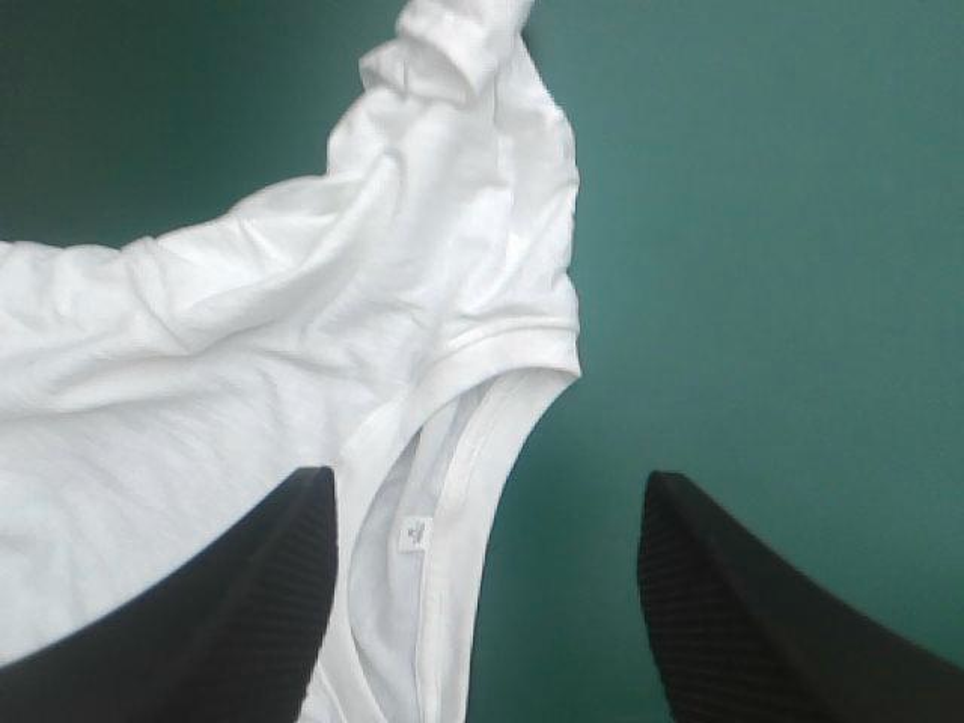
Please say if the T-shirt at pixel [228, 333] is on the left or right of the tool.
Left

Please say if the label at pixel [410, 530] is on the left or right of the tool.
Left

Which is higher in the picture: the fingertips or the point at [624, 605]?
The fingertips

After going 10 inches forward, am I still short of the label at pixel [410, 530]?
No

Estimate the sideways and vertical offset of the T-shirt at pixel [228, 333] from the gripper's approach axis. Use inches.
Left: 4.8 inches, then down: 2.1 inches

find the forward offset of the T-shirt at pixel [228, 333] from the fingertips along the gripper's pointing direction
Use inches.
~8.8 inches

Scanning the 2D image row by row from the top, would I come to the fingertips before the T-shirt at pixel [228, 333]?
No

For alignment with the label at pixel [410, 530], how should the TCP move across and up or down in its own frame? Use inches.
Left: 1.3 inches, then down: 5.2 inches

